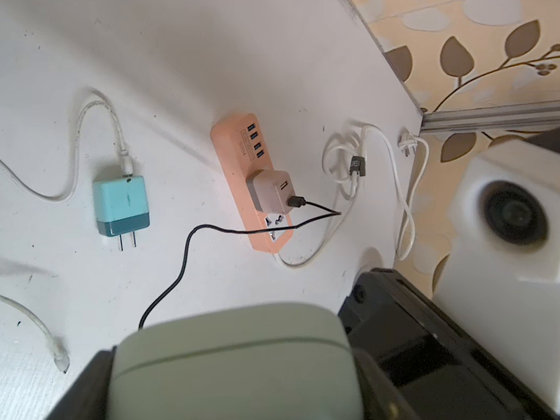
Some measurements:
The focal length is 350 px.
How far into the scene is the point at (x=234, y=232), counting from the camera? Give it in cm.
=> 41.9 cm
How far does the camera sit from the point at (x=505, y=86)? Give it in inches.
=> 28.3 in
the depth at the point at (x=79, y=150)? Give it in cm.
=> 27.7 cm
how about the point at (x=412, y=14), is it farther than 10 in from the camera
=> Yes
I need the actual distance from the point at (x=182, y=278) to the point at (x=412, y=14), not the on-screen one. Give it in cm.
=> 55.4 cm
